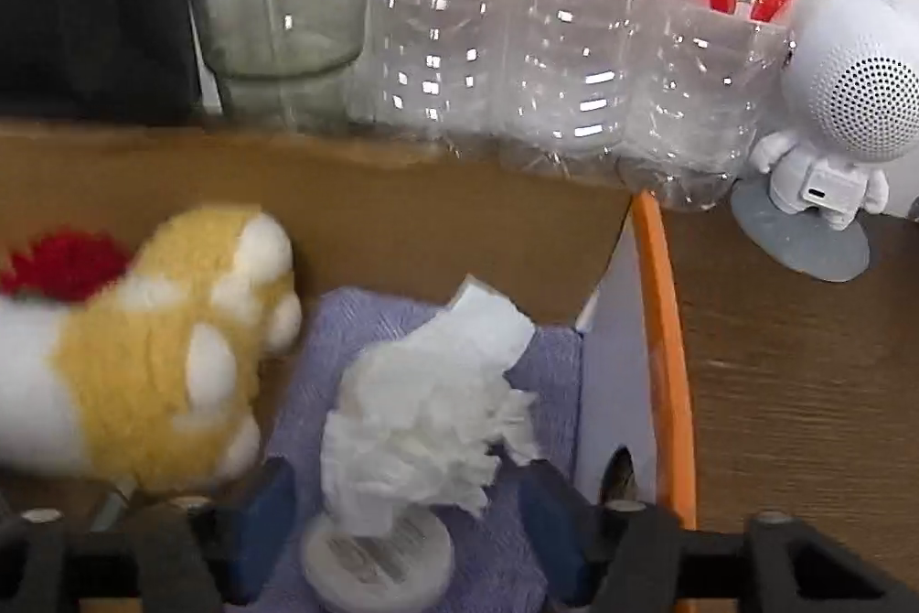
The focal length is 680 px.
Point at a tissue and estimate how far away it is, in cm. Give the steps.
Pixel: (424, 403)
Opposite edges: (380, 344), (487, 501)
Size in the image = √((487 - 380)² + (501 - 344)²) = 190 px
Physical size ≈ 5.6 cm
Distance = focal length · physical size / size in the image = 680 · 5.6 / 190 = 20.0 cm
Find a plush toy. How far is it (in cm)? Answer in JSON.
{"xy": [140, 381], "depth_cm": 17.0}
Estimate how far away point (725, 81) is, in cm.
26.2
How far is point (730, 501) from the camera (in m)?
0.206
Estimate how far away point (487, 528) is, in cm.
18.6
